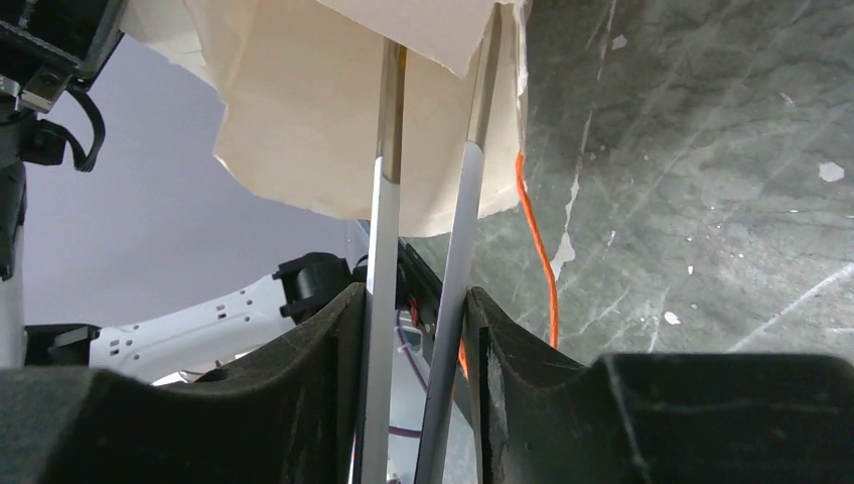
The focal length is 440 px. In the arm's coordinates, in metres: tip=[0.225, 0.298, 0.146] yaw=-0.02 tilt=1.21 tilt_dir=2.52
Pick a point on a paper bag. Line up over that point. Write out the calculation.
Paper bag: pixel (286, 54)
Going straight down, the gripper lands at: (690, 241)
Gap right in the picture ~ -0.118 m
Gap up in the picture ~ 0.084 m
Picture right, in the arm's axes = (cos(yaw), sin(yaw)) = (cos(-0.02), sin(-0.02)) = (1.000, -0.020)
Picture up, in the arm's axes = (-sin(yaw), cos(yaw)) = (0.020, 1.000)
Move = gap right * picture right + gap up * picture up = -0.118 * (1.000, -0.020) + 0.084 * (0.020, 1.000) = (-0.116, 0.086) m
Target = tip + move = (0.225, 0.298) + (-0.116, 0.086) = (0.109, 0.384) m
Distance to move = sqrt((-0.116)**2 + 0.086**2) = 0.144 m
Lined up before the move (within 0.02 m)? 0.144 >= 0.02, so no
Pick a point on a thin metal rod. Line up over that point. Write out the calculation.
Thin metal rod: pixel (460, 247)
Going straight down, the gripper lands at: (690, 241)
Gap right in the picture ~ 0.015 m, after correcting for the viewing angle (in raw pixels, the point is left of the landing spot)
Gap up in the picture ~ 0.020 m
Picture right, in the arm's axes = (cos(yaw), sin(yaw)) = (cos(-0.02), sin(-0.02)) = (1.000, -0.020)
Picture up, in the arm's axes = (-sin(yaw), cos(yaw)) = (0.020, 1.000)
Move = gap right * picture right + gap up * picture up = 0.015 * (1.000, -0.020) + 0.020 * (0.020, 1.000) = (0.015, 0.020) m
Target = tip + move = (0.225, 0.298) + (0.015, 0.020) = (0.240, 0.318) m
Distance to move = sqrt(0.015**2 + 0.020**2) = 0.025 m
Lined up before the move (within 0.02 m)? 0.025 >= 0.02, so no
